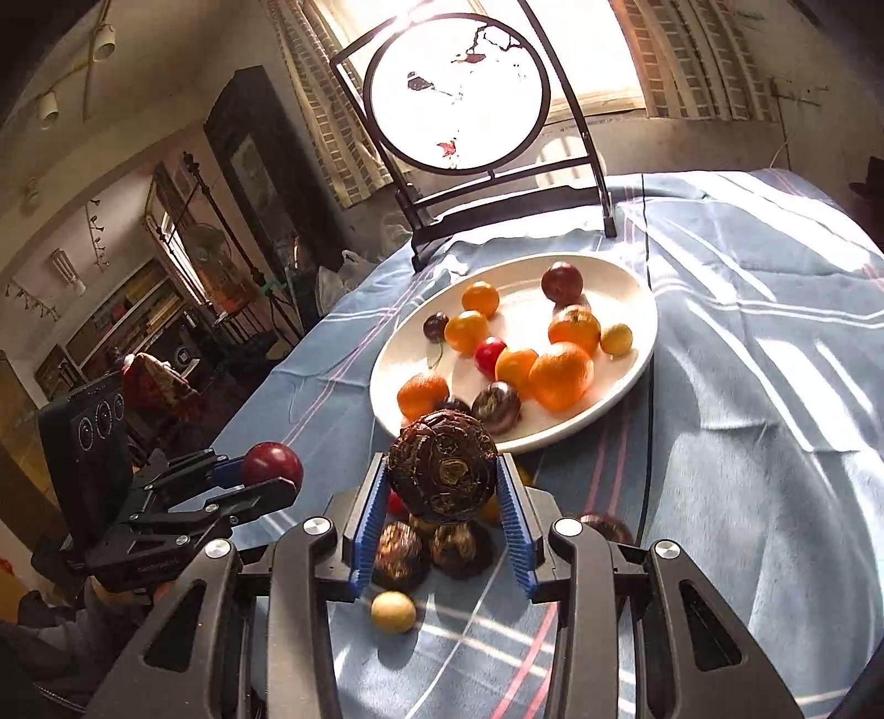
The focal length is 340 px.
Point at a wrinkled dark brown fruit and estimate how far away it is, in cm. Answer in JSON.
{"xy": [443, 458], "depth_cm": 11.0}
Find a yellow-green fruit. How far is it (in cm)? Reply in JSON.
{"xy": [394, 615], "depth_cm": 14.8}
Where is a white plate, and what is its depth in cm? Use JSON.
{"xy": [615, 293], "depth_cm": 27.3}
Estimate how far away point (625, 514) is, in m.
0.159
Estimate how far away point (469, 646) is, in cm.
13.7
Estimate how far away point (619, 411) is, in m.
0.208
